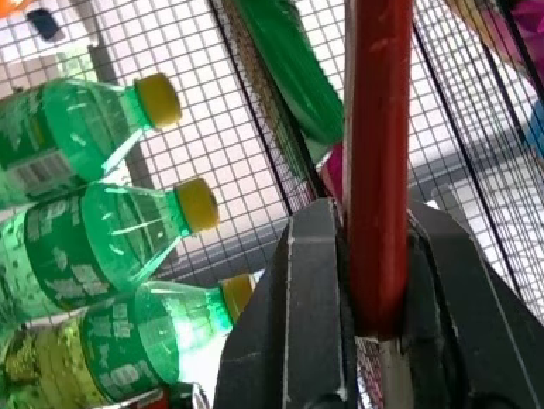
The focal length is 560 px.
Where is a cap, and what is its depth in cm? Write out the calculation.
Location: (155, 90)
Edge pixels: (149, 77), (168, 124)
Apparent size = sqrt((168 - 149)^2 + (124 - 77)^2) = 51 px
True size: about 2.8 cm
Depth = focal length * true size / apparent size = 560 * 2.8 / 51 = 30.7 cm
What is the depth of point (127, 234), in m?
0.29
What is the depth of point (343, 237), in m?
0.08
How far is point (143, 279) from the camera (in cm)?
30.7
